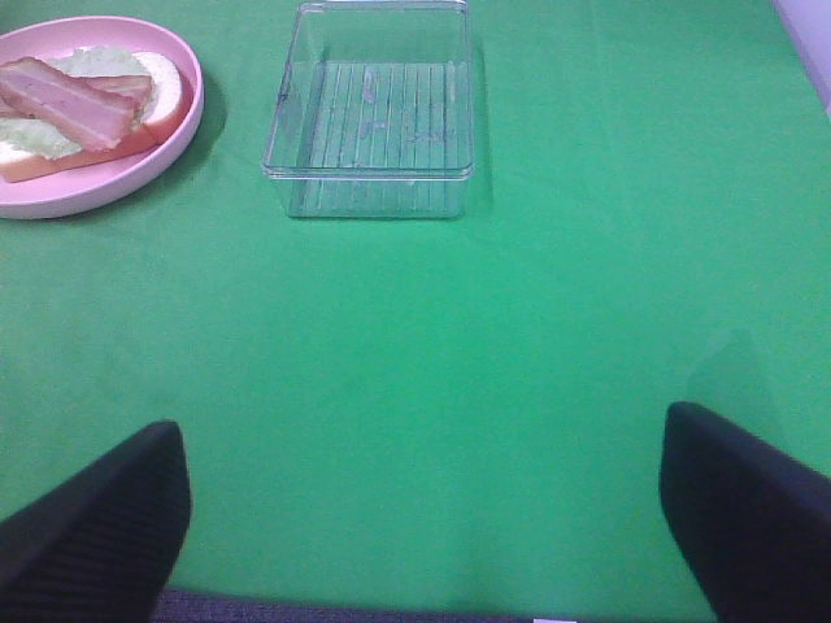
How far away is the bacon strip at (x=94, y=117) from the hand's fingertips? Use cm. 43.8cm
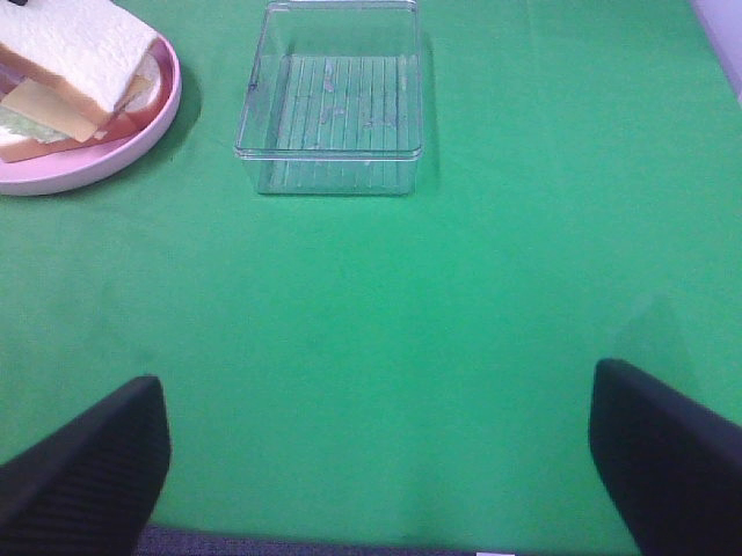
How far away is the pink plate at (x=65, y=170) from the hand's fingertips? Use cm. 38.7cm
